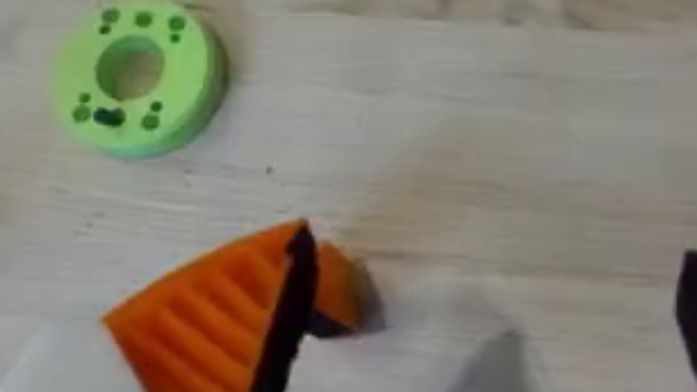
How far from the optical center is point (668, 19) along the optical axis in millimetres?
426

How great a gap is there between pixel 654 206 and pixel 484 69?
116 millimetres

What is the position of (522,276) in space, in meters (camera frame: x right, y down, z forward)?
(0.086, 0.040, 0.406)

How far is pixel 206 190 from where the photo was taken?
459mm

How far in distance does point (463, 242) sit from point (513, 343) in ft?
0.186

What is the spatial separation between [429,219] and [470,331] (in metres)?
0.061

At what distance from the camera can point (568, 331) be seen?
393 mm

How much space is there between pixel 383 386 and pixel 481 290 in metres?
0.067

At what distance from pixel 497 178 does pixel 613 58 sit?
0.297 ft

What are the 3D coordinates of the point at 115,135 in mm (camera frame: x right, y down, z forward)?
(-118, -31, 459)

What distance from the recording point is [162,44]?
0.470 meters

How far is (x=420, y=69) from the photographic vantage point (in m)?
0.451

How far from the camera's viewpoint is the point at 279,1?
0.482m

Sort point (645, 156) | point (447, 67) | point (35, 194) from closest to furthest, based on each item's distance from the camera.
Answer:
point (645, 156) → point (447, 67) → point (35, 194)

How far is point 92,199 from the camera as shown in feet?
1.549

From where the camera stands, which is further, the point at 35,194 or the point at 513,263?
the point at 35,194

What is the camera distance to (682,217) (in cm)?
39.5

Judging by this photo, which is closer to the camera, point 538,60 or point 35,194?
point 538,60

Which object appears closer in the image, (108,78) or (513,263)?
(513,263)

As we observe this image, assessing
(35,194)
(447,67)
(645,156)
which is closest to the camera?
(645,156)

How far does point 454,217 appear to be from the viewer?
42.3cm

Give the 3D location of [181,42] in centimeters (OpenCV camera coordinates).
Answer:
(-8.7, -8.2, 46.6)

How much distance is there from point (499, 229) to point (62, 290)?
0.751ft
